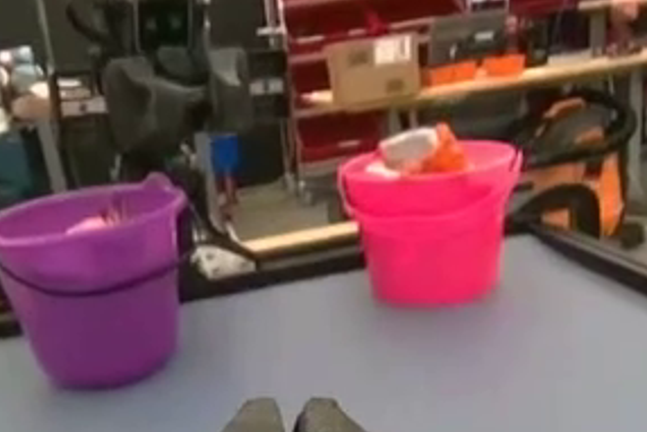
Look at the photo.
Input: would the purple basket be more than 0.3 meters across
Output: no
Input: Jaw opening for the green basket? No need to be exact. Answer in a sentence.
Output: I can't answer that: there isn't a green basket in the photo.
